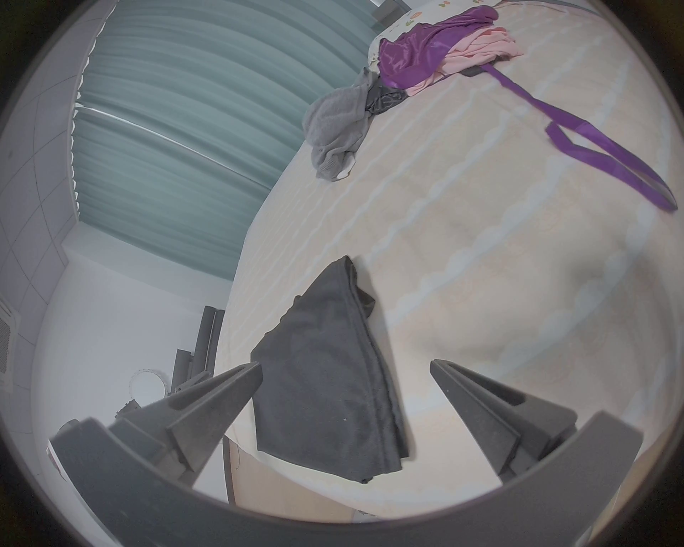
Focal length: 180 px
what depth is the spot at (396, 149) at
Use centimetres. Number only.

23.8

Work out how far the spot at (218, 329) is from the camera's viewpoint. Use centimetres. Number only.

206.4

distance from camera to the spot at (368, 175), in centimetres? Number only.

27.1

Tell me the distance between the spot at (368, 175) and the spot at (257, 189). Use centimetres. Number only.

162.2

